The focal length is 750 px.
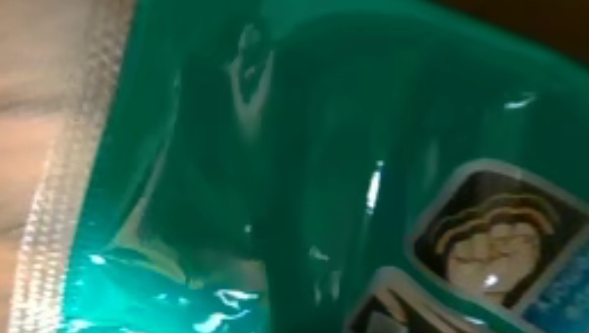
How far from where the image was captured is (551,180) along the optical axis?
79 millimetres

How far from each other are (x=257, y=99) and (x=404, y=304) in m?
0.03

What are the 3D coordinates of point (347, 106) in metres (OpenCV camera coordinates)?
(0.005, -0.006, 0.077)

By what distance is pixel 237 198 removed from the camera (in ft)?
0.27

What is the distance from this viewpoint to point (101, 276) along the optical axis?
0.09 metres

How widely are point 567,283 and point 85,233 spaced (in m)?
0.06

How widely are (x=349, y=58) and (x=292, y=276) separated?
0.03 m

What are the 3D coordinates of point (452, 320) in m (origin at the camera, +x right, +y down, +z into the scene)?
(0.019, 0.018, 0.089)

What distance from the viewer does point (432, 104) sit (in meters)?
0.08

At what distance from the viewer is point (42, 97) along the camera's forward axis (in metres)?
0.08

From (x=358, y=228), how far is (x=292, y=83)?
19mm

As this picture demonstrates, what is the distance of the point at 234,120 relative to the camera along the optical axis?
77 millimetres

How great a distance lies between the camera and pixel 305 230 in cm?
8.4

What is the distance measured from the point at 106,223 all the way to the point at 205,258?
12mm

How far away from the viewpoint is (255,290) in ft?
0.29

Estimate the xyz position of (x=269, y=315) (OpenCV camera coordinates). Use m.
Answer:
(-0.003, 0.018, 0.090)

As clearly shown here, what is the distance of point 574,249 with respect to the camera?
0.08 m

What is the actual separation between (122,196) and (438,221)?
36mm
